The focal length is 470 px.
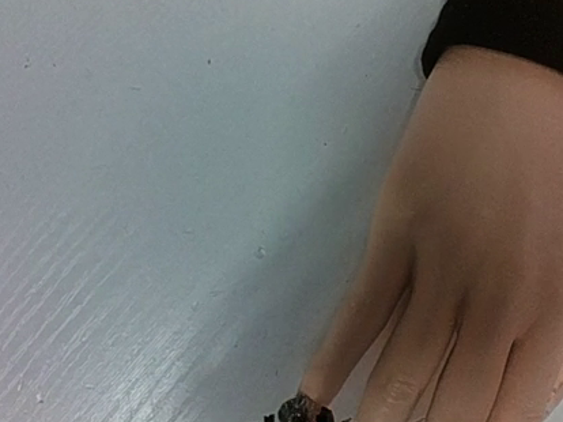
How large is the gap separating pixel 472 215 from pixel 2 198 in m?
0.150

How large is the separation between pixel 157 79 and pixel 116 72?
0.015 m

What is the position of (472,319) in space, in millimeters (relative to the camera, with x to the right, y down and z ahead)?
(50, 29, 114)

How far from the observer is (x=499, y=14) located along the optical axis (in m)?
0.119

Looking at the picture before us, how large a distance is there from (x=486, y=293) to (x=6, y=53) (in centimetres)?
18.1

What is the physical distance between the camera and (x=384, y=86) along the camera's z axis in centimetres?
15.1

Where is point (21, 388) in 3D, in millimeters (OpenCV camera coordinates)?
(-89, 61, 136)

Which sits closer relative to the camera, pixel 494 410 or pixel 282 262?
pixel 494 410

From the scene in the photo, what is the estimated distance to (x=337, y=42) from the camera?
0.153 m

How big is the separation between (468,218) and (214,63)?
0.312 feet

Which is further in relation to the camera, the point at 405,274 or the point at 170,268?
the point at 170,268

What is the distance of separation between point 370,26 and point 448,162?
65 mm

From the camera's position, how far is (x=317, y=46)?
153mm

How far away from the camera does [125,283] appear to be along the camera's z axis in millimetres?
141

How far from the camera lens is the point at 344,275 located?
14.3 centimetres

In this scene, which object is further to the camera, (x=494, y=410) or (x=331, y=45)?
(x=331, y=45)

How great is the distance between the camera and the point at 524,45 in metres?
0.114

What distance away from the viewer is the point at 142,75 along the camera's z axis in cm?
15.0

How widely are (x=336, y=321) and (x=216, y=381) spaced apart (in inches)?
1.68

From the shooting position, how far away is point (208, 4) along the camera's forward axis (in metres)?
0.154

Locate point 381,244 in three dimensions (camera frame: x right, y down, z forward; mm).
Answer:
(27, 9, 125)
